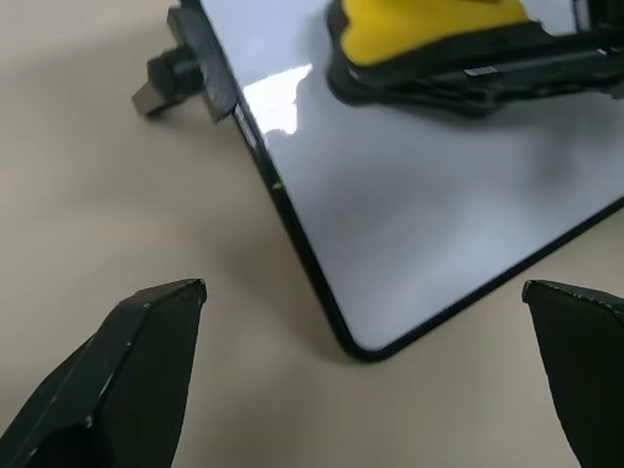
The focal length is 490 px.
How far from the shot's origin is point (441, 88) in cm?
14.3

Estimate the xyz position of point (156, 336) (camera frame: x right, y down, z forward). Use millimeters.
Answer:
(-24, 16, 77)

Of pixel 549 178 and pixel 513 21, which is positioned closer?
pixel 513 21

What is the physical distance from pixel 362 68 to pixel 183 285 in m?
0.09

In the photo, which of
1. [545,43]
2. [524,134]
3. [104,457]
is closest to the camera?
[104,457]

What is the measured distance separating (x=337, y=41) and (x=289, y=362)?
0.342 ft

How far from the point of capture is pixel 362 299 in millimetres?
162

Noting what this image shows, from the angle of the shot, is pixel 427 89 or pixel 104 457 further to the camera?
pixel 427 89

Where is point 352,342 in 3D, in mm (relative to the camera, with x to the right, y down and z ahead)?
(13, 36, 160)

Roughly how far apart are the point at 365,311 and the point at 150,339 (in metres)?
0.10

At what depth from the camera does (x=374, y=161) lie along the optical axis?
16.6cm

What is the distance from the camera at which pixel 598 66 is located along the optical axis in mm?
133

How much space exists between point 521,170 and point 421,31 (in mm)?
76

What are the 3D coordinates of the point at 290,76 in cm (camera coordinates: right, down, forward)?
(-0.7, -5.0, 15.8)

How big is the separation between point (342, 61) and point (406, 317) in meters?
0.09

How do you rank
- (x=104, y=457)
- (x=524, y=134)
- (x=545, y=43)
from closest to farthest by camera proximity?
(x=104, y=457), (x=545, y=43), (x=524, y=134)

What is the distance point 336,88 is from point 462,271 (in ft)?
0.26

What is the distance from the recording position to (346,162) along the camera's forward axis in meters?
0.16

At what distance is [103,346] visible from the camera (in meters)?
0.07

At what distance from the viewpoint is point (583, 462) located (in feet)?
0.26

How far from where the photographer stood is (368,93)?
0.513 ft

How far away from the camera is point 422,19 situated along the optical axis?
0.14 meters
